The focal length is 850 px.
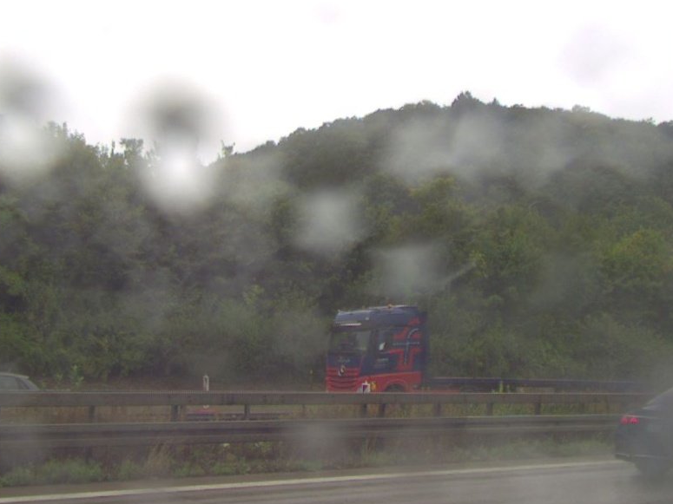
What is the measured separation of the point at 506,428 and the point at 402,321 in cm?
1368

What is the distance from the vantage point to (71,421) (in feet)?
35.3

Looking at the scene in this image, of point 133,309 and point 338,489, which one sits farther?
point 133,309

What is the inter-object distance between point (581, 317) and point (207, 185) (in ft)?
91.4

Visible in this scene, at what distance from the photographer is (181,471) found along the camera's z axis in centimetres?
1118

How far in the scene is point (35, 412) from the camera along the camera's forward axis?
11344 millimetres

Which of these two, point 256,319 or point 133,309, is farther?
point 256,319

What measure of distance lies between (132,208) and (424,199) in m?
22.7

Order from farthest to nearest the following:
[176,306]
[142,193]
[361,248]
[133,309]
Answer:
[361,248], [142,193], [176,306], [133,309]

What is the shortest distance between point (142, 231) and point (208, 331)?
21.4 ft

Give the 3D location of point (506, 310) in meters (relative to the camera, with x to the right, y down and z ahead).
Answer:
(10.77, 3.75, 57.72)

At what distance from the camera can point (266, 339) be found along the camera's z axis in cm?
4297

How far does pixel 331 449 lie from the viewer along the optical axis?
13509mm

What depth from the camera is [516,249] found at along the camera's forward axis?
56813 millimetres

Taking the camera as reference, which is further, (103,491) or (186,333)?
(186,333)

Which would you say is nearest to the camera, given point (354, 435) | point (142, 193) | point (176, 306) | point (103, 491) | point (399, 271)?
point (103, 491)

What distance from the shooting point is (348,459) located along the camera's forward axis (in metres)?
13.0

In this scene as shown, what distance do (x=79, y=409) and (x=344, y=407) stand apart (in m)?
4.92

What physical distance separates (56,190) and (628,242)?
41.3 metres

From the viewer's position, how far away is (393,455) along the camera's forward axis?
44.2ft

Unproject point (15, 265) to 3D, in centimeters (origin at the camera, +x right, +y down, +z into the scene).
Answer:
(-1469, 47, 3774)

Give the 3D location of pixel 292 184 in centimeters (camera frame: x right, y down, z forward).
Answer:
(-265, -362, 4923)

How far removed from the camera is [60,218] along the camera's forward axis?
1537 inches
